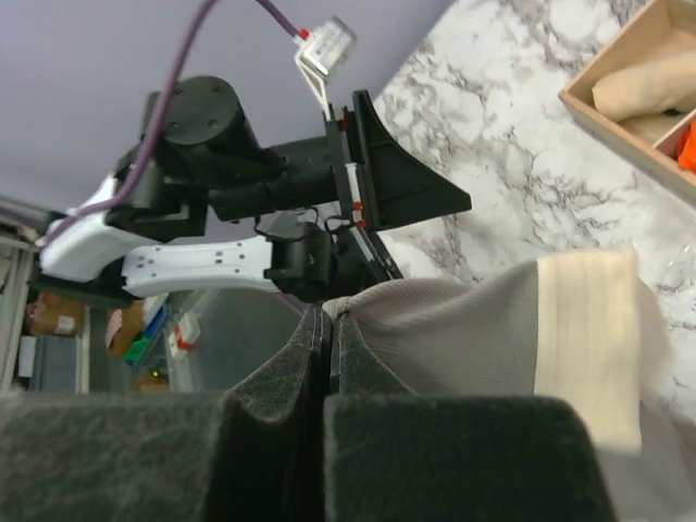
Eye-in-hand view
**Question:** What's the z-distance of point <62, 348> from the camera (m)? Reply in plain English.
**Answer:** Relative to the camera, point <62, 348> sits at a depth of 2.082 meters.

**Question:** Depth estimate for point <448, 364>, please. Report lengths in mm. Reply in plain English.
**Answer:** Point <448, 364> is at a depth of 177 millimeters.

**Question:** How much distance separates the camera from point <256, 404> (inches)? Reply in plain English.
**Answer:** The camera sees point <256, 404> at a depth of 2.8 inches.

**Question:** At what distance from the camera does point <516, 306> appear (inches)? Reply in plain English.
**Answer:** Looking through the camera, point <516, 306> is about 6.9 inches away.

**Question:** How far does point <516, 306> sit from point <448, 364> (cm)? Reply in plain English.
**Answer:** distance from point <448, 364> to point <516, 306> is roughly 3.7 centimeters

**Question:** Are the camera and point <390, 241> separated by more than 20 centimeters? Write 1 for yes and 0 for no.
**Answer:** 1

